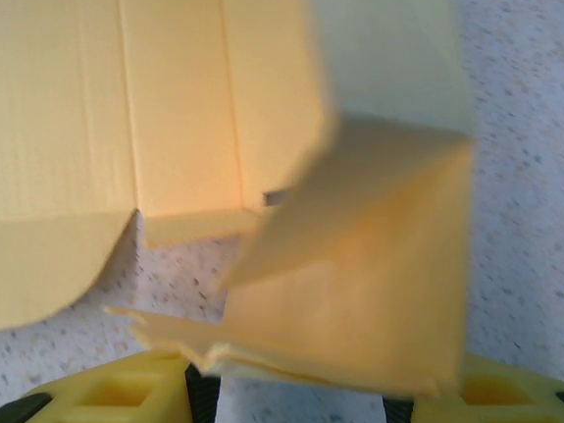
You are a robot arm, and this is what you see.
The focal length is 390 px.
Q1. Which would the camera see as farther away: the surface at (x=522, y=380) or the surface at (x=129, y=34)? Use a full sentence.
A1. Comparing how far the surface at (x=522, y=380) and the surface at (x=129, y=34) are from the camera, the farther is the surface at (x=129, y=34).

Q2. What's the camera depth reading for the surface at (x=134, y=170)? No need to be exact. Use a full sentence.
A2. From where the picture was taken, the surface at (x=134, y=170) is about 14 cm away.

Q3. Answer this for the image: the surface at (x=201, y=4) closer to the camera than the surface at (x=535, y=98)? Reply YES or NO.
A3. YES.

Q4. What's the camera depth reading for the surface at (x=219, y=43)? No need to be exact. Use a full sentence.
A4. Relative to the camera, the surface at (x=219, y=43) sits at a depth of 16 cm.

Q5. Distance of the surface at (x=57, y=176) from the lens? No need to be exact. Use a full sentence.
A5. Relative to the camera, the surface at (x=57, y=176) sits at a depth of 14 cm.

